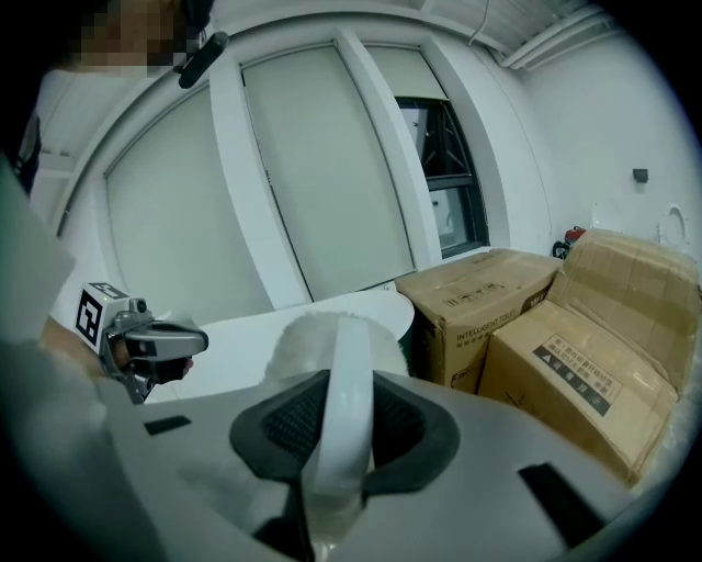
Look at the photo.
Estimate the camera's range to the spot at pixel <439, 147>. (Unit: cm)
approx. 119.4 cm
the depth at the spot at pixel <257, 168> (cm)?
approx. 73.4 cm
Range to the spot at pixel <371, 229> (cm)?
approx. 108.7 cm
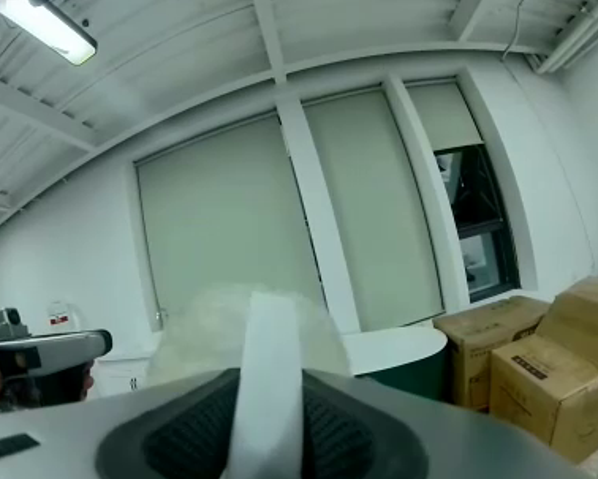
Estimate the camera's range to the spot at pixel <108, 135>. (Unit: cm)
approx. 175.7 cm
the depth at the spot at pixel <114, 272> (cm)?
approx. 184.9 cm
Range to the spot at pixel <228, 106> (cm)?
approx. 187.9 cm
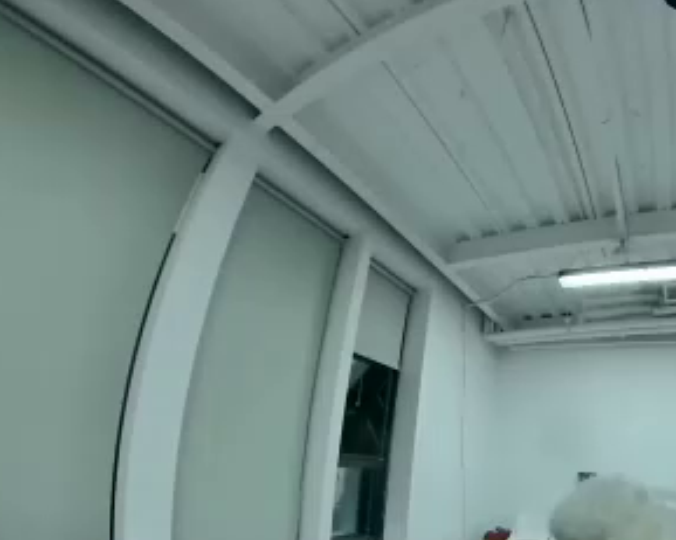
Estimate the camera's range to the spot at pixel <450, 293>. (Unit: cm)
approx. 317.5 cm
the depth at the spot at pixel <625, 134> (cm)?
approx. 152.8 cm
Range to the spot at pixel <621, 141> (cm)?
approx. 156.9 cm
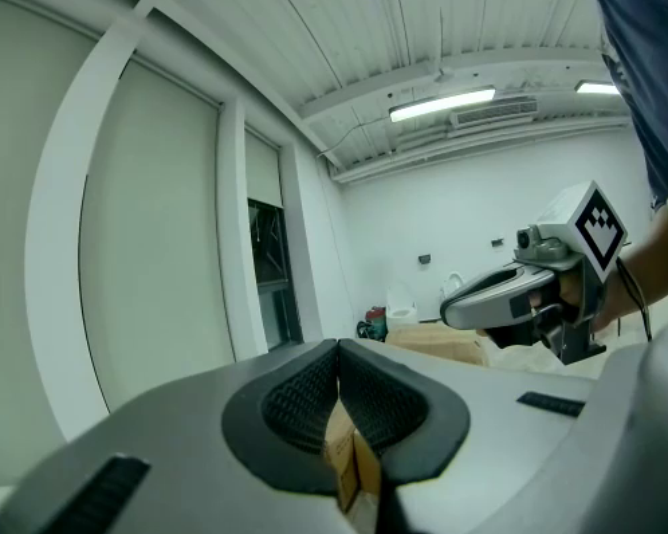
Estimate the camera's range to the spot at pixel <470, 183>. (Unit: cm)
approx. 259.3 cm
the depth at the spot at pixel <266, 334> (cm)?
approx. 186.1 cm
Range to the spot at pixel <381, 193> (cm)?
approx. 308.0 cm
